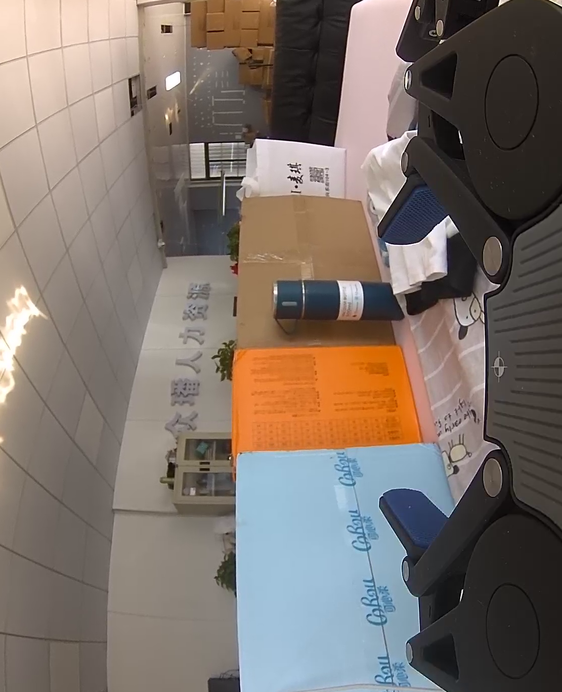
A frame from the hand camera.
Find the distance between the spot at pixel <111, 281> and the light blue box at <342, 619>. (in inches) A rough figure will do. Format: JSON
{"value_in": 173}
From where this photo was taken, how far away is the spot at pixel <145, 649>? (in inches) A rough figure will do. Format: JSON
{"value_in": 108}
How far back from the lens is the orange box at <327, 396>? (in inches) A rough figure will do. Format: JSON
{"value_in": 23}
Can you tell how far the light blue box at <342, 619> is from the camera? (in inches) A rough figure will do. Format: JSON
{"value_in": 12}
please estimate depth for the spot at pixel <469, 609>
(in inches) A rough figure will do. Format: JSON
{"value_in": 2}
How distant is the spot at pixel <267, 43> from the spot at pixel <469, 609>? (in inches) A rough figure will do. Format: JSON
{"value_in": 178}
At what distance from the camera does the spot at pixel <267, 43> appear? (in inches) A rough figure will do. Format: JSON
{"value_in": 122}
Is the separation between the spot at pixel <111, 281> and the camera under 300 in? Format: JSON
{"value": true}
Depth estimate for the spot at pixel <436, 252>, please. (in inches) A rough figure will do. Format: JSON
{"value_in": 16}
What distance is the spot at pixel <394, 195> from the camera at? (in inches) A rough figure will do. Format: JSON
{"value_in": 19}
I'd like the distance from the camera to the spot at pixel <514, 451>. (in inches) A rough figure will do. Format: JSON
{"value_in": 2}
